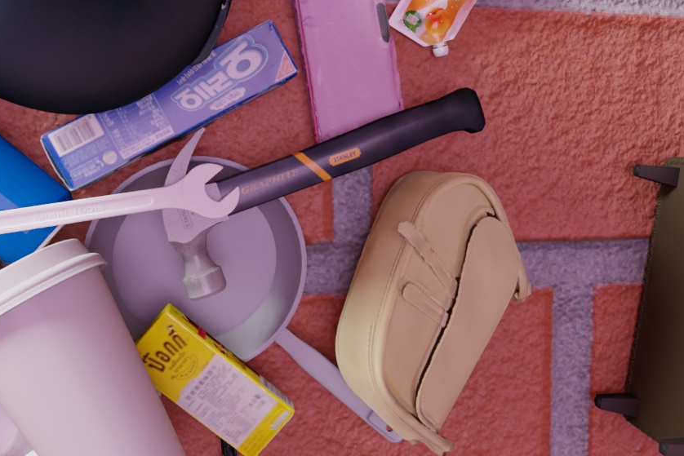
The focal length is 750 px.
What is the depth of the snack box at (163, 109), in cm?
67.2
